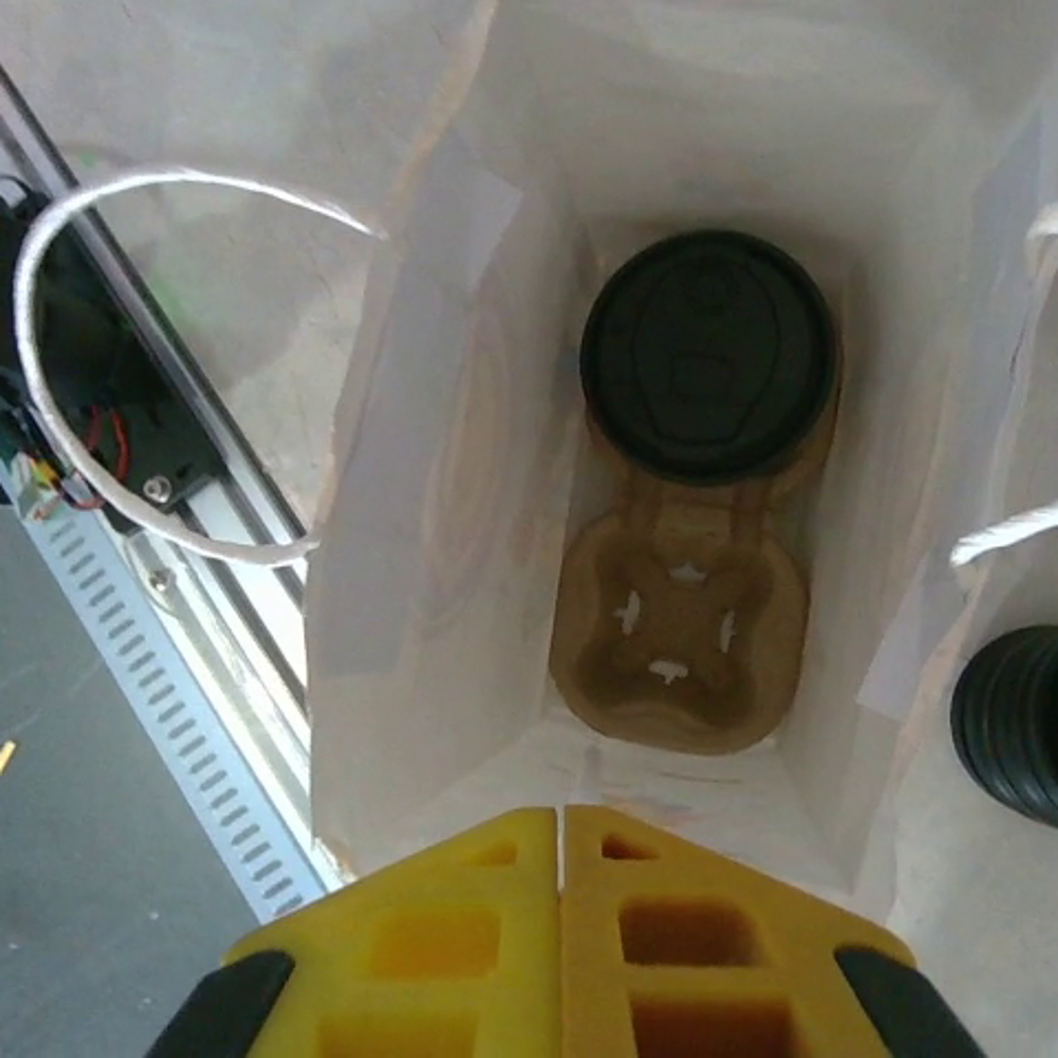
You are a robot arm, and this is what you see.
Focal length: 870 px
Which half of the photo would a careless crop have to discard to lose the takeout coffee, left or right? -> right
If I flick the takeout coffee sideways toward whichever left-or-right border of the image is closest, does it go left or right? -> right
